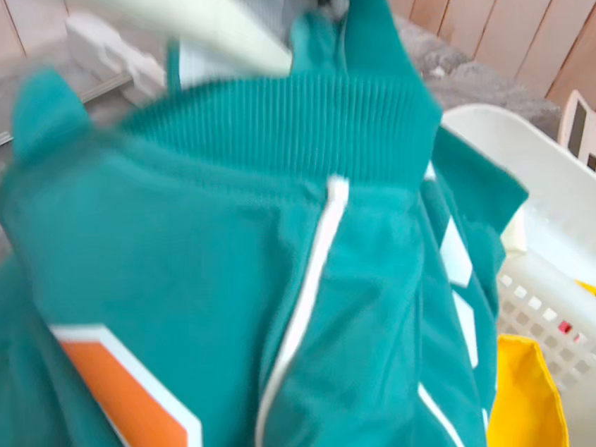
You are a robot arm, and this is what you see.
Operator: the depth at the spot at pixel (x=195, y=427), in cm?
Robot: 12.8 centimeters
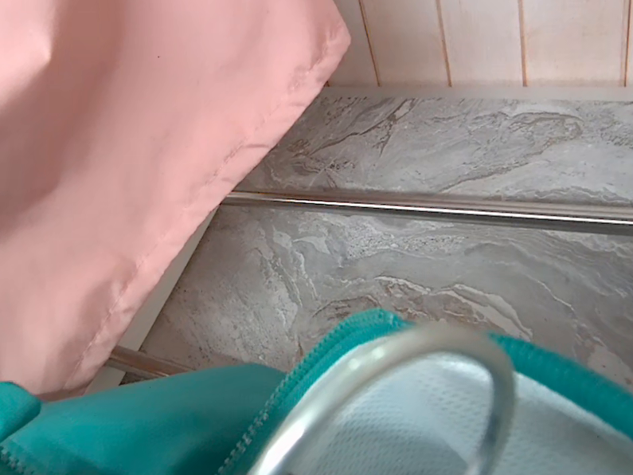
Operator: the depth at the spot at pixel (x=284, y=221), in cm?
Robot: 46.8 centimeters
